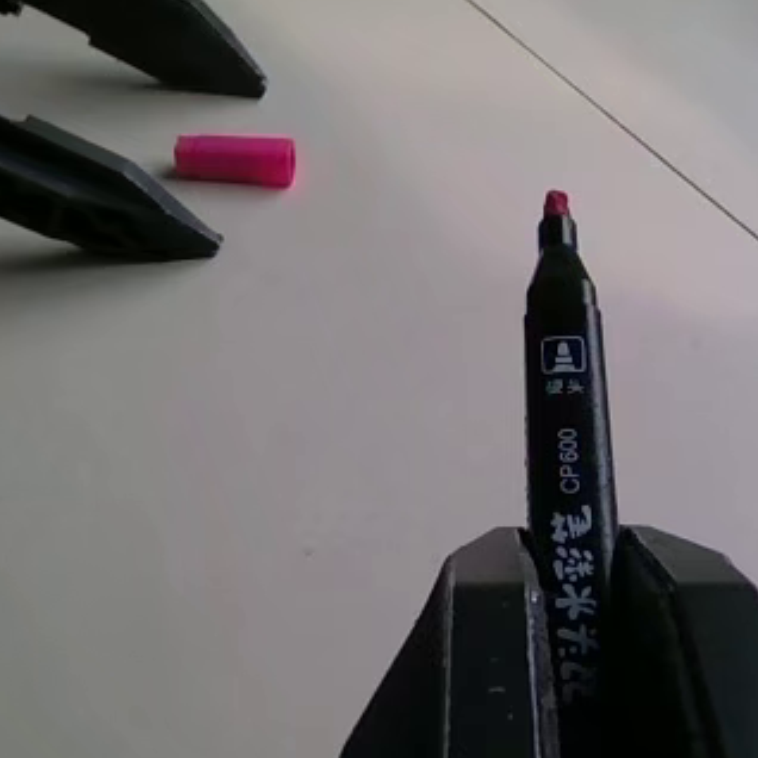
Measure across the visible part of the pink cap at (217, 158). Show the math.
True size ≈ 3.5 cm
Endpoints: (174, 155), (293, 164)
Size in the image = sqrt((293 - 174)^2 + (164 - 155)^2) = 119 px
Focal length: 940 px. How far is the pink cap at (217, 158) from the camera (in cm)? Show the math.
Depth = focal length * true size / size in the image = 940 * 3.5 / 119 = 27.6 cm
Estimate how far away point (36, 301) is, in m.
0.242
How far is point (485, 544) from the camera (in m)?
0.091
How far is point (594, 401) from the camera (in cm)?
9.9
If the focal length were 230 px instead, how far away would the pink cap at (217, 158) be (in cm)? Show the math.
Depth = focal length * true size / size in the image = 230 * 3.5 / 119 = 6.8 cm
